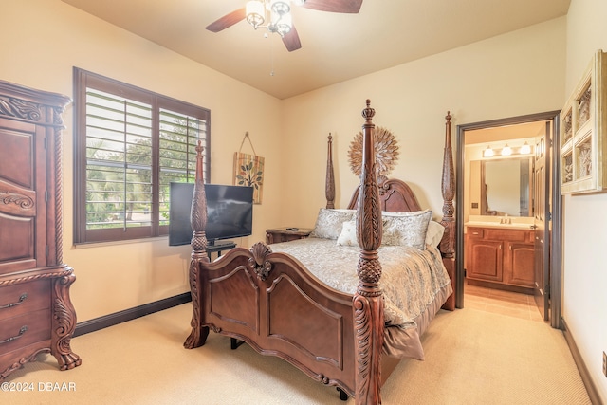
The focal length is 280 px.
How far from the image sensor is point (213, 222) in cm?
331

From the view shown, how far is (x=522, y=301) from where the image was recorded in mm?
3525

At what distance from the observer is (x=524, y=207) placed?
4227 millimetres

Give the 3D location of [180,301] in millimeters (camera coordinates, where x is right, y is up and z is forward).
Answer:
(-1486, -1193, 3406)

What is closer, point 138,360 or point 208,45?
point 138,360

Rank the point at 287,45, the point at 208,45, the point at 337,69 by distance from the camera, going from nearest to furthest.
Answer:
the point at 287,45, the point at 208,45, the point at 337,69

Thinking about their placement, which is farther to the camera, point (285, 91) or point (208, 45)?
point (285, 91)

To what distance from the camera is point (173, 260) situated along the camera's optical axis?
11.0ft

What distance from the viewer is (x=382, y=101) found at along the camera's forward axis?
3781 mm

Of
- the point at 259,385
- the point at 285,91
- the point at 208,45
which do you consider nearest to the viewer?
the point at 259,385

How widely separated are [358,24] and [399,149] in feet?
5.08

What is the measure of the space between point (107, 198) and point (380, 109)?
337 centimetres

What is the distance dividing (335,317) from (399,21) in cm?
278

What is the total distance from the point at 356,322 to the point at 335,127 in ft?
10.7

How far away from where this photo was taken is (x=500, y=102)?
3.02 m

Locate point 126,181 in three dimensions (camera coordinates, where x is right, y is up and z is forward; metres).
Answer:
(-1.81, 0.21, 2.88)

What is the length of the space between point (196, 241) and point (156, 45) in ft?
7.58

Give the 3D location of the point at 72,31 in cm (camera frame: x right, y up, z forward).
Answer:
(-208, 154, 254)

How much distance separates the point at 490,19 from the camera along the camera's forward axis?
273 centimetres

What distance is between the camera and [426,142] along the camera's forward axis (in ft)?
11.4

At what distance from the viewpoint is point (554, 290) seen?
2.76 meters

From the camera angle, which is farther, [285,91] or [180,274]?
[285,91]

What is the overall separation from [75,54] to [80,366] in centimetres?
264
